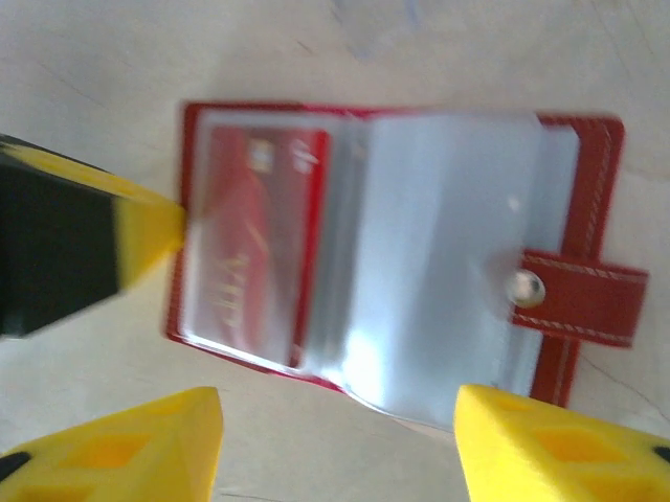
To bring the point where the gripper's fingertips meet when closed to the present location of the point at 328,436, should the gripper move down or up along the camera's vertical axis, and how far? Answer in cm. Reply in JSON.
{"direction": "down", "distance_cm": 3.7}

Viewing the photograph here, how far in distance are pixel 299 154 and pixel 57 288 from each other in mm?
93

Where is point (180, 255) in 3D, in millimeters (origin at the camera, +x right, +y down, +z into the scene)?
(-64, 1, 176)

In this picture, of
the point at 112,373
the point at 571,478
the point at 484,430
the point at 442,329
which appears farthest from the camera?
the point at 112,373

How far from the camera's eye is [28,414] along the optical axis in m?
0.237

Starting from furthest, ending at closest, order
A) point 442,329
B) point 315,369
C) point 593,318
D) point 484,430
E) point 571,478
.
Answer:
1. point 315,369
2. point 442,329
3. point 593,318
4. point 484,430
5. point 571,478

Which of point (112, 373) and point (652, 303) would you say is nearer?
point (652, 303)

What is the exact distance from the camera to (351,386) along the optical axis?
0.144m

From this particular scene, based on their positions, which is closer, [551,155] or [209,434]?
[209,434]

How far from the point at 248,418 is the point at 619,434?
14.2cm

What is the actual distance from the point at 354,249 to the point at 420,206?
2.9 centimetres

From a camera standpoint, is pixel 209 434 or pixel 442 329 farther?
pixel 442 329

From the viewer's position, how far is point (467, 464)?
0.086 m

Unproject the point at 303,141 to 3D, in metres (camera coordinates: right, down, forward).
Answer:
(-0.009, -0.039, 0.145)

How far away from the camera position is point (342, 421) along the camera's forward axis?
15.7cm

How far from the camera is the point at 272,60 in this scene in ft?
0.527

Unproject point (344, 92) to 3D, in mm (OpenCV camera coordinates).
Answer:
(5, -58, 149)

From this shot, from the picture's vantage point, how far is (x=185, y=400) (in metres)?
0.082

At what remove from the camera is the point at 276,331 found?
15.3 centimetres

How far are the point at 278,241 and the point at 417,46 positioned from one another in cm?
8.2

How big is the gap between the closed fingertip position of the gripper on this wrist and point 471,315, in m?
0.057

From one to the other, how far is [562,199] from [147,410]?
12.4 centimetres

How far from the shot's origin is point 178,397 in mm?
84

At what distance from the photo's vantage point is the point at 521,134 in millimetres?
125

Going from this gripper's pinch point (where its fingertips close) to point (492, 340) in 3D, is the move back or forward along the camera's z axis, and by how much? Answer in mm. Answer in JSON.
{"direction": "forward", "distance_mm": 33}

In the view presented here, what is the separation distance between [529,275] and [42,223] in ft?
0.484

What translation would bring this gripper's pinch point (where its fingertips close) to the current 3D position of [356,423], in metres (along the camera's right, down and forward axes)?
(0.008, 0.030, 0.062)
